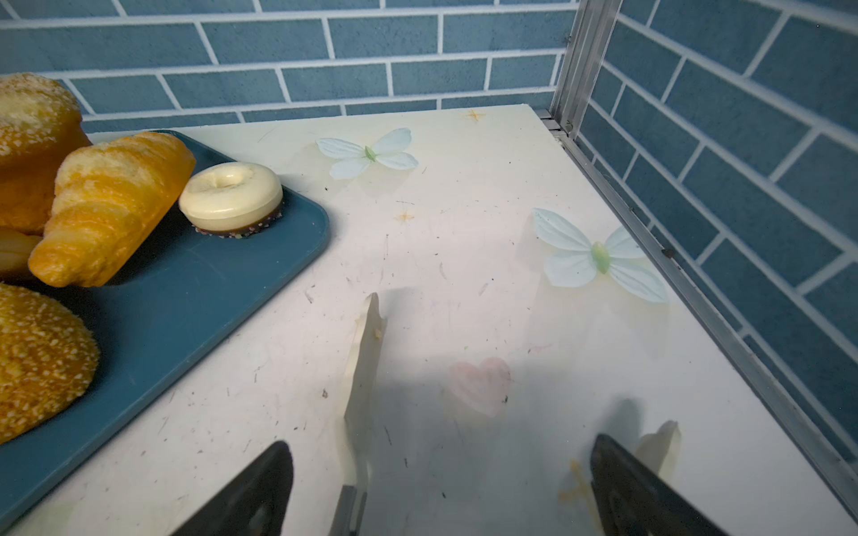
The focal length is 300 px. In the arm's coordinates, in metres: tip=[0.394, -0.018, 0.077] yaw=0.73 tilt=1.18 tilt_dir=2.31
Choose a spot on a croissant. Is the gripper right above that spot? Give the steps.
Croissant: at (123, 179)
Spot straight below the gripper: (433, 491)
Error right in the picture: about -0.194 m
Error up in the picture: about 0.146 m
Picture right, in the arm's axes = (cos(yaw), sin(yaw)) = (cos(0.73), sin(0.73)) = (0.745, 0.667)
Picture up, in the arm's axes = (-sin(yaw), cos(yaw)) = (-0.667, 0.745)
Move = error right * picture right + error up * picture up = -0.194 * (0.745, 0.667) + 0.146 * (-0.667, 0.745) = (-0.242, -0.021) m
New position = tip + move = (0.394, -0.018) + (-0.242, -0.021) = (0.152, -0.039) m
Distance to move = sqrt((-0.242)^2 + (-0.021)^2) = 0.243 m
Lined up (within 0.02 m)? 0.243 >= 0.02, so no
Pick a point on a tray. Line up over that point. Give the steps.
Tray: at (192, 283)
Spot straight below the gripper: (433, 491)
Error right in the picture: about -0.166 m
Error up in the picture: about 0.111 m
Picture right, in the arm's axes = (cos(yaw), sin(yaw)) = (cos(0.73), sin(0.73)) = (0.745, 0.667)
Picture up, in the arm's axes = (-sin(yaw), cos(yaw)) = (-0.667, 0.745)
Move = error right * picture right + error up * picture up = -0.166 * (0.745, 0.667) + 0.111 * (-0.667, 0.745) = (-0.198, -0.028) m
New position = tip + move = (0.394, -0.018) + (-0.198, -0.028) = (0.196, -0.046) m
Distance to move = sqrt((-0.198)^2 + (-0.028)^2) = 0.200 m
Lined up before the move (within 0.02 m)? 0.200 >= 0.02, so no
